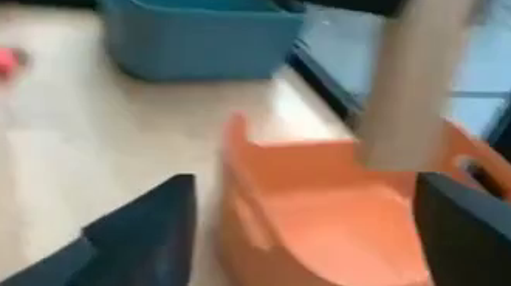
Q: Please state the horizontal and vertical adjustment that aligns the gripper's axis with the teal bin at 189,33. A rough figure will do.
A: Left by 7 centimeters, down by 4 centimeters
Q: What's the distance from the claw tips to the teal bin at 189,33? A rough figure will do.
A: 35 centimeters
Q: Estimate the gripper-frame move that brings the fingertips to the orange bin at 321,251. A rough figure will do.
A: Right by 3 centimeters, down by 16 centimeters, forward by 19 centimeters
